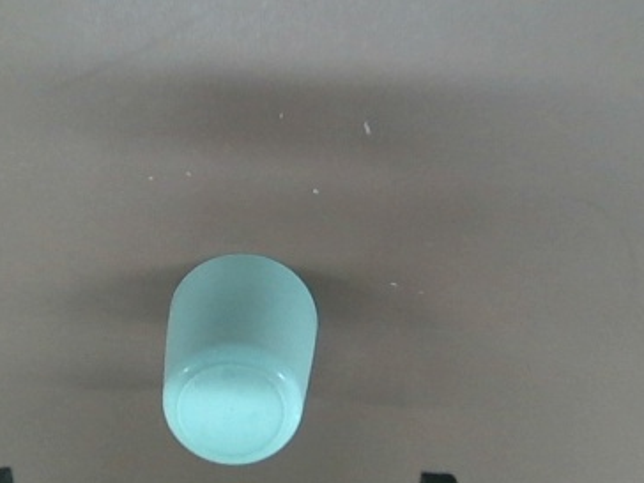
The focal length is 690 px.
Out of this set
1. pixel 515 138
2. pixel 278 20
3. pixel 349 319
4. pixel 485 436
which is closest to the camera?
pixel 278 20

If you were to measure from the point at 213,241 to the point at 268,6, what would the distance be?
0.11 metres

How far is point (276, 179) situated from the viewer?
0.33 meters

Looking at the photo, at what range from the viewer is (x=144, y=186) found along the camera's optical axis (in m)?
0.32

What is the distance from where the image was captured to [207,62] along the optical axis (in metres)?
0.31

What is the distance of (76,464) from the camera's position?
374mm

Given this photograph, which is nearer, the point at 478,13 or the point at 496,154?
the point at 478,13

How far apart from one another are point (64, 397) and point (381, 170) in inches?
8.12

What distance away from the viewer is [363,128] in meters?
0.32

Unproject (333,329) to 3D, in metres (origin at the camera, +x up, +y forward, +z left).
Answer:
(-0.045, 0.354, -0.005)

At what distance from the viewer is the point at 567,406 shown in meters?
0.38

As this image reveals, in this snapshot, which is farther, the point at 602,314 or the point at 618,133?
the point at 602,314

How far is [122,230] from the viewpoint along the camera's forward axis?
0.33 metres

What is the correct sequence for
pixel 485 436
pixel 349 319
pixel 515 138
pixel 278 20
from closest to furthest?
pixel 278 20
pixel 515 138
pixel 349 319
pixel 485 436

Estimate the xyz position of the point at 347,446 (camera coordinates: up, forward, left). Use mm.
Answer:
(-113, 378, -14)

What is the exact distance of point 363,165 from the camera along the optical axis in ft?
1.07

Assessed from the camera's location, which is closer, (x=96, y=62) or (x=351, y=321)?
(x=96, y=62)

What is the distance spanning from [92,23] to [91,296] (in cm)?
13.3

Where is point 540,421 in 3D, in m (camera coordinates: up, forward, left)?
(-0.098, 0.379, -0.117)

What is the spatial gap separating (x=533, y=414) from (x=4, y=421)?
0.29m

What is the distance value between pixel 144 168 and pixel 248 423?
12.9 cm

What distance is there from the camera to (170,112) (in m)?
0.31

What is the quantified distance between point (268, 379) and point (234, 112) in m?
0.12
